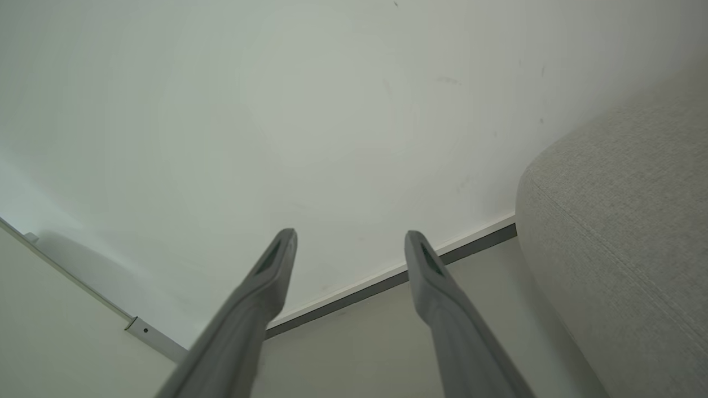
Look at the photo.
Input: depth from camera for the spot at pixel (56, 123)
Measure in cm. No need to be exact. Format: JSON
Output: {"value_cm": 63}
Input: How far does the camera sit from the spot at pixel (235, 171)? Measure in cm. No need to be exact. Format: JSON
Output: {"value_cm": 66}
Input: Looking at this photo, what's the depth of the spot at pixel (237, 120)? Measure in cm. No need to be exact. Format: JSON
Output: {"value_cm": 60}
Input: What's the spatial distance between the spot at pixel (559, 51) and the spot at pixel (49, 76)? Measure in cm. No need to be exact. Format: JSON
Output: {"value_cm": 104}
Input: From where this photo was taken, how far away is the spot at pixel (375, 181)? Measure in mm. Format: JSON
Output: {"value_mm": 646}
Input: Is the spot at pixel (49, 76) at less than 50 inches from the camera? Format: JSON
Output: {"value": true}
